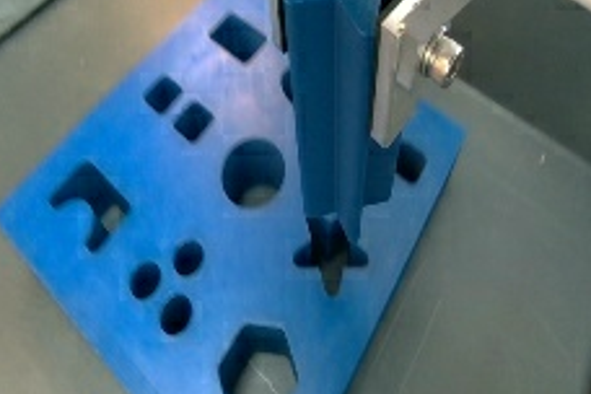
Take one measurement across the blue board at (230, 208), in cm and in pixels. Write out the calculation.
True size ≈ 22.3 cm
Edges: (112, 94), (367, 341)
Size in the image = √((367 - 112)² + (341 - 94)²) = 355 px
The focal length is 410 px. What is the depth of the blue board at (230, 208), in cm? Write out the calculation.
Depth = focal length × true size / size in the image = 410 × 22.3 / 355 = 25.8 cm
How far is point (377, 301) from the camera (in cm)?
23.7
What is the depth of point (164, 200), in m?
0.262
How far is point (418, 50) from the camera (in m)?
0.100
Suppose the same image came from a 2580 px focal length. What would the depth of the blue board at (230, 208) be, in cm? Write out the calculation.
Depth = focal length × true size / size in the image = 2580 × 22.3 / 355 = 162.1 cm
